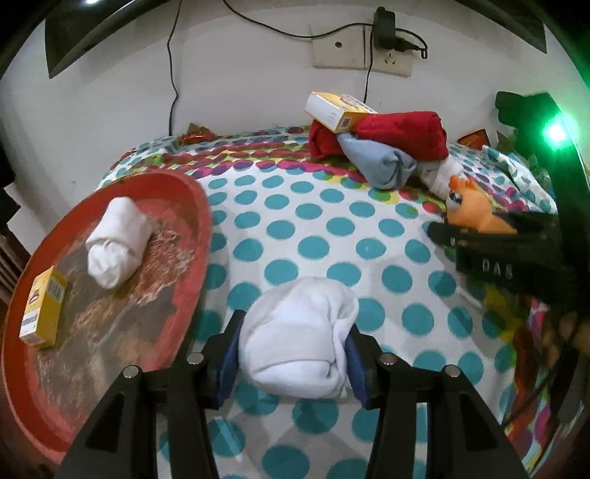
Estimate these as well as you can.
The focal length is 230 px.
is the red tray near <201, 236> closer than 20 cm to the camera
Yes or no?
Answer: yes
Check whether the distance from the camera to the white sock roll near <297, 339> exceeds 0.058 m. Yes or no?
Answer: yes
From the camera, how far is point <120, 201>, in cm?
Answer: The estimated depth of point <120, 201> from the camera is 15.9 cm.
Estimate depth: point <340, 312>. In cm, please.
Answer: From the viewpoint of this photo, point <340, 312> is 9.2 cm away.
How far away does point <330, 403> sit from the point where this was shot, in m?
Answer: Seen from the camera, point <330, 403> lies at a depth of 0.101 m.
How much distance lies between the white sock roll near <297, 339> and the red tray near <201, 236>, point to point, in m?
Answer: Straight-line distance, the white sock roll near <297, 339> to the red tray near <201, 236>: 0.093 m.
